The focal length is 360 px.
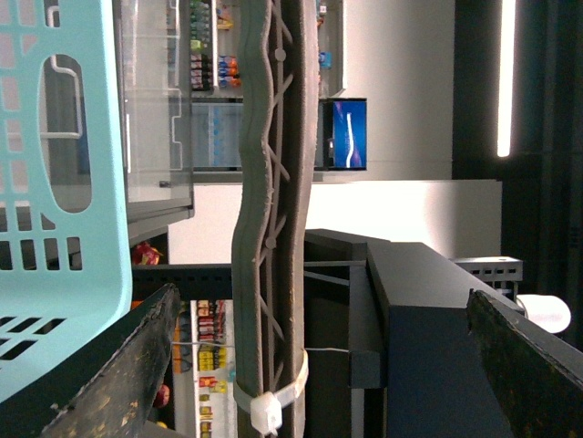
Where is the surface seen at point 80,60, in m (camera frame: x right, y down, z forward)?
(-0.140, -0.108, 0.241)

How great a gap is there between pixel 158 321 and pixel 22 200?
0.220 m

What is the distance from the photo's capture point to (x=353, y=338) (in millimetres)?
319

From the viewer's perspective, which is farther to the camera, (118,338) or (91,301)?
(91,301)

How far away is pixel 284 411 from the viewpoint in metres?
0.095

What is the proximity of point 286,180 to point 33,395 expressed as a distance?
0.064 meters

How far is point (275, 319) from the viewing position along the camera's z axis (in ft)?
0.296

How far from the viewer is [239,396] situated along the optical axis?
0.090 metres

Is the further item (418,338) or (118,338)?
(418,338)

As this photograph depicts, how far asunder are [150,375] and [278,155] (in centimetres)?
6.0

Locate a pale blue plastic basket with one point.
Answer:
(55, 182)

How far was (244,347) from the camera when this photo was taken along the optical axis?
8.7 cm

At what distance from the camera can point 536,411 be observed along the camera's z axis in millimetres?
76

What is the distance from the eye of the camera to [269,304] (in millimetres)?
89

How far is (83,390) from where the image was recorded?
0.062 m

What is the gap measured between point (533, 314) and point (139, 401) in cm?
83.6

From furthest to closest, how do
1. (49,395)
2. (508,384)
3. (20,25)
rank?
(20,25), (508,384), (49,395)

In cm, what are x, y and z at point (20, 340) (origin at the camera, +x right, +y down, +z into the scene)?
(-15.5, 6.8, 20.6)
